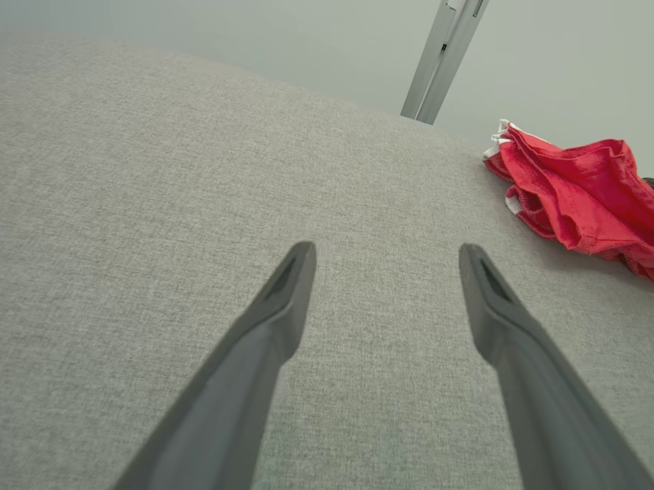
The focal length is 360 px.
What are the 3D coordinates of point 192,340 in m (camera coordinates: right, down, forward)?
(-0.061, 0.044, 0.173)

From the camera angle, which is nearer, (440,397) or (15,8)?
(440,397)

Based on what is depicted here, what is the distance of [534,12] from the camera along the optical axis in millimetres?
576

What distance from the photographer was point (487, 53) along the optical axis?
633 mm

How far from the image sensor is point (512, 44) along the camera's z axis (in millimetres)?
615

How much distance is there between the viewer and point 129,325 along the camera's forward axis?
17.2 cm

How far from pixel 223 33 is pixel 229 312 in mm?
661

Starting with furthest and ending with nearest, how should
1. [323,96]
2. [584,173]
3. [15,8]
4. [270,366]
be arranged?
1. [15,8]
2. [323,96]
3. [584,173]
4. [270,366]

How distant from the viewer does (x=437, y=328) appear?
199mm

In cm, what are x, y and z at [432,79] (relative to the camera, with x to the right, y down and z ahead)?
(21.1, -33.3, 67.9)

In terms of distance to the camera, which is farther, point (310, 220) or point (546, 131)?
point (546, 131)

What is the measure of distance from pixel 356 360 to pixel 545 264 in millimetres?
179

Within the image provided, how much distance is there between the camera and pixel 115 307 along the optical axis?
17.6 cm

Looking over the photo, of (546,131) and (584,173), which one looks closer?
(584,173)

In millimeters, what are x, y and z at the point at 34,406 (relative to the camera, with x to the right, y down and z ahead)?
(-111, 62, 147)

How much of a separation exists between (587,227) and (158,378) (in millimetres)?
281

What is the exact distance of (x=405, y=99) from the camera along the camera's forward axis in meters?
0.711

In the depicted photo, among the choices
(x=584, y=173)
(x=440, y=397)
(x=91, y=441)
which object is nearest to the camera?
(x=91, y=441)

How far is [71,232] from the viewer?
199mm

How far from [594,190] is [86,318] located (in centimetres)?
34.9

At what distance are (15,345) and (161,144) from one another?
155 millimetres

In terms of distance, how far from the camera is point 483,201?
11.85 inches

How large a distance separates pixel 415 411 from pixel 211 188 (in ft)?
0.596
